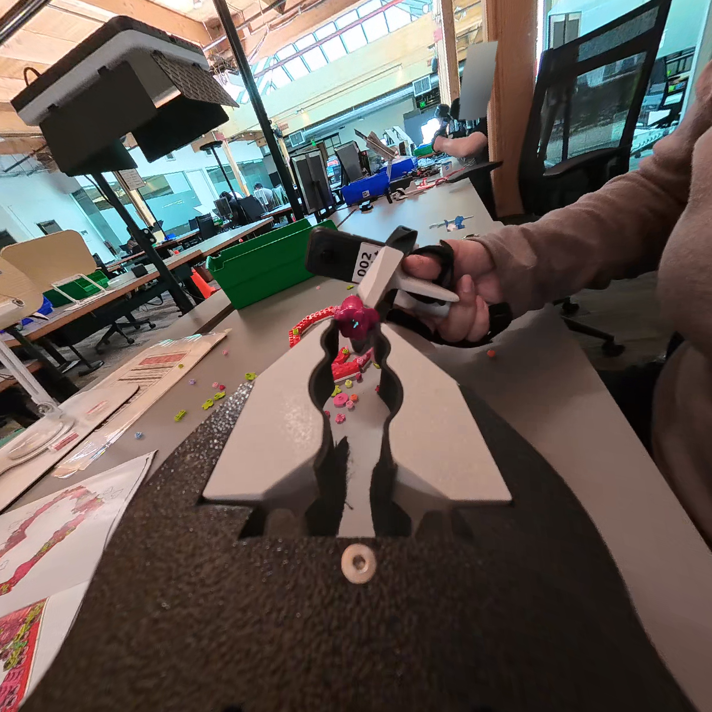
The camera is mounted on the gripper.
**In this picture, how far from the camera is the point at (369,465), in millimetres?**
About 227 millimetres

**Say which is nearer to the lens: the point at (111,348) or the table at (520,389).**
The table at (520,389)

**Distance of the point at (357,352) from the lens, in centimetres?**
About 16.9 centimetres

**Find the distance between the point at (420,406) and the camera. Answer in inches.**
About 3.4 inches

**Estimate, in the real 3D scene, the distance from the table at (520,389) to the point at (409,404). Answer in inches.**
About 7.7 inches

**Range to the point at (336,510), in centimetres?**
About 20.5 centimetres

